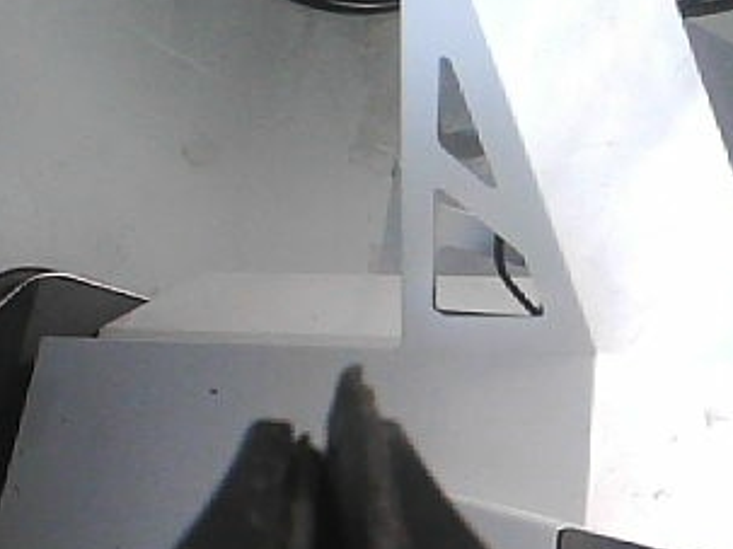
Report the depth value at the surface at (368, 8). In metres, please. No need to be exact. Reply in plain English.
The distance from the camera to the surface at (368, 8) is 1.40 metres.
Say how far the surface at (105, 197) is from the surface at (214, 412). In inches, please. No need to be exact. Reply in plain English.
The surface at (214, 412) lies at a distance from the surface at (105, 197) of about 20 inches.
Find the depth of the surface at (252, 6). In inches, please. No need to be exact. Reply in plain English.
Relative to the camera, the surface at (252, 6) sits at a depth of 52 inches.
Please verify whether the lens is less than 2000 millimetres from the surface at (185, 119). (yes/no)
yes
